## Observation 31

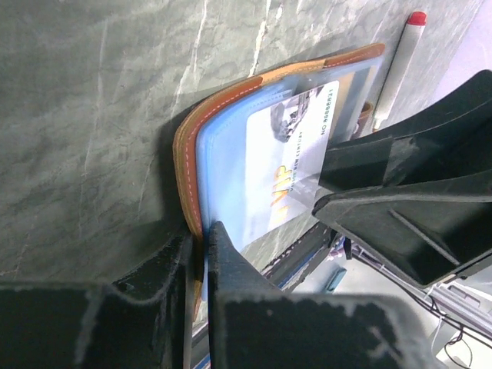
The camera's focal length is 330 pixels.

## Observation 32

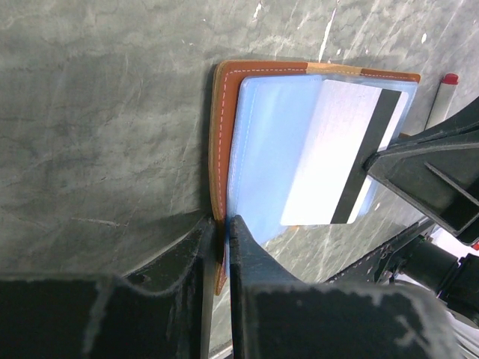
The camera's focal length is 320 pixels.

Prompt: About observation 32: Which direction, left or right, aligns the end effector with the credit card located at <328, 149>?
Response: Right.

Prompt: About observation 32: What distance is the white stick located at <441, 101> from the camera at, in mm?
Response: 294 millimetres.

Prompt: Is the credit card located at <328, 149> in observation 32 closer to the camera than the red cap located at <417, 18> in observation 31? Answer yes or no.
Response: Yes.

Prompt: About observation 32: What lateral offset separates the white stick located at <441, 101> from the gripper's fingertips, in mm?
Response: 192 millimetres right.

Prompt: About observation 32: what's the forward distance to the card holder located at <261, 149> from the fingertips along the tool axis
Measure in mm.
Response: 25 millimetres.

